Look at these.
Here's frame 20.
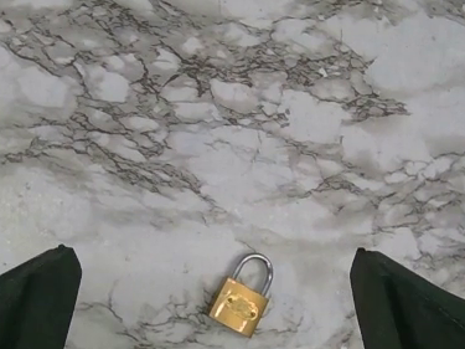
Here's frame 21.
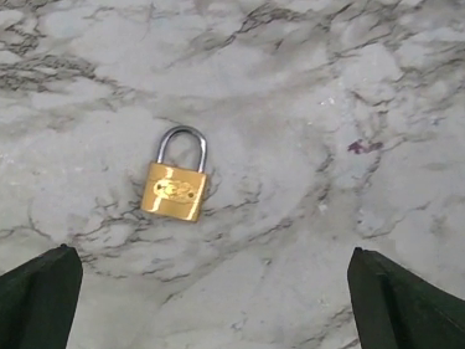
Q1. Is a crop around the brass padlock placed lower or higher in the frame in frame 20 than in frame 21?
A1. lower

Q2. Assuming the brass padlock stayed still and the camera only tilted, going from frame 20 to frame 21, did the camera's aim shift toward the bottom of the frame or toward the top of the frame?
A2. toward the bottom of the frame

